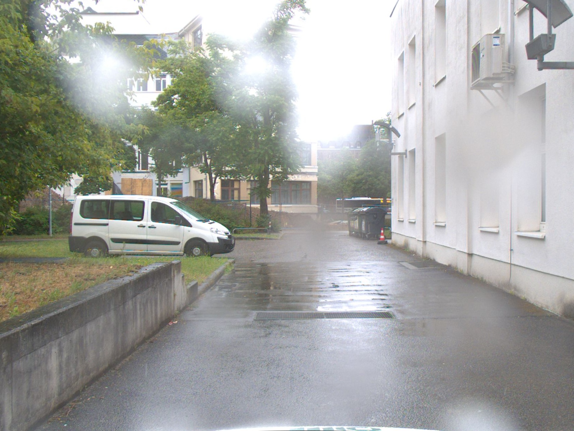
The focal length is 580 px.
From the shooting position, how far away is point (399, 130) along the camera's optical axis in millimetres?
21508

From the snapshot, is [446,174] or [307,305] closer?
[307,305]

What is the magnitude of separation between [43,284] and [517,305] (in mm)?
7020

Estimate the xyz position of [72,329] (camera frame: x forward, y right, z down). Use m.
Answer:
(4.58, -1.67, 0.84)

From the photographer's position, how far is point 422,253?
17250mm

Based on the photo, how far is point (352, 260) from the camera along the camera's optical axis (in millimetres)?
17079

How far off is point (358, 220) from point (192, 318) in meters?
20.6

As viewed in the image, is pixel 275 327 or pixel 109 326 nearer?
pixel 109 326

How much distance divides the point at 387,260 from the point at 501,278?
5.76 metres

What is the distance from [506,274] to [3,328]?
29.5 ft

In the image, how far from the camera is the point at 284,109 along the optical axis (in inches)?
1247

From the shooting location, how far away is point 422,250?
17286 mm

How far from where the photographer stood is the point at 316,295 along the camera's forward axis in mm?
10647

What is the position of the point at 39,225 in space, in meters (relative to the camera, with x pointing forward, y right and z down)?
(30.88, -13.01, 0.47)

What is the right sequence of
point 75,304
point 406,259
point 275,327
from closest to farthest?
point 75,304, point 275,327, point 406,259

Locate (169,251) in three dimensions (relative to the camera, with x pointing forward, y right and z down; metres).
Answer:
(17.18, -3.46, 1.01)

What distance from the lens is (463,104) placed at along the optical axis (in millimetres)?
12924

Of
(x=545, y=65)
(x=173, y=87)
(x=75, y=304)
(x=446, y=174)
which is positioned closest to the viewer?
(x=75, y=304)

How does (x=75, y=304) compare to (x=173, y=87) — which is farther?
(x=173, y=87)

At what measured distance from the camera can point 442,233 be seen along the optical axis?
15.3 m

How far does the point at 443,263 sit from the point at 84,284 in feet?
37.5

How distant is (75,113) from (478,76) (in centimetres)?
691

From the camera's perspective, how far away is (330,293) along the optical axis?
11085 mm
